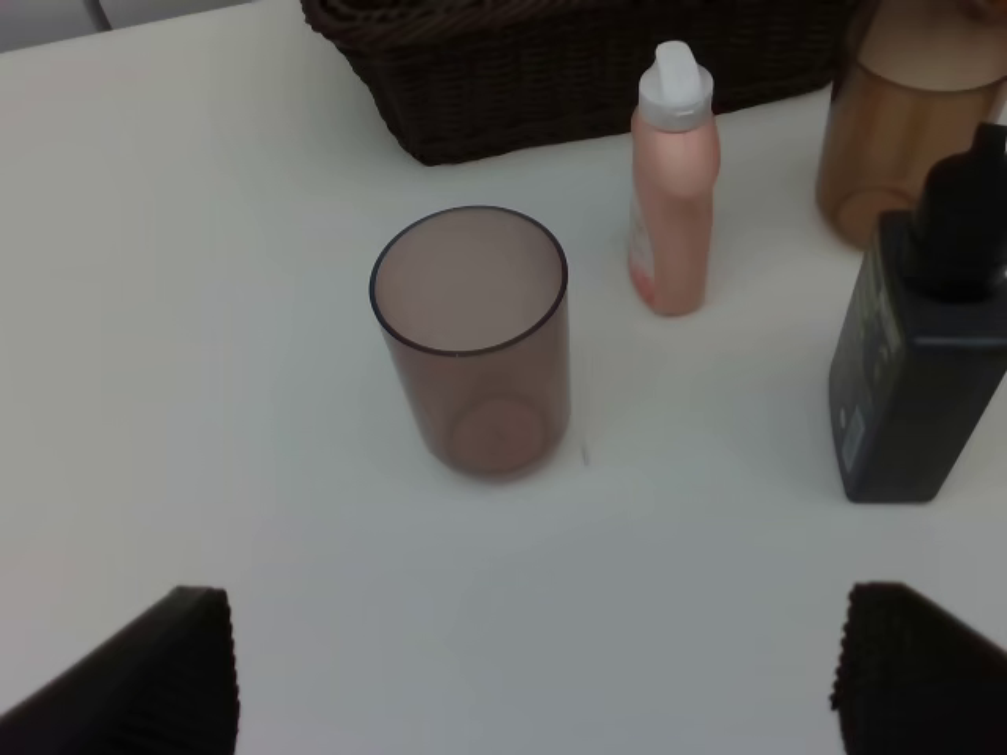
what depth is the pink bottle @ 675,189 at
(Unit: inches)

I'd say 15.1 in.

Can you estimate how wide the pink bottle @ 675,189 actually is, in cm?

Something like 3.3 cm.

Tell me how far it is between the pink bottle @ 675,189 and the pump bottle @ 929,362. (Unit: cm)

12.4 cm

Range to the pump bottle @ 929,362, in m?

Somewhere near 0.306 m.

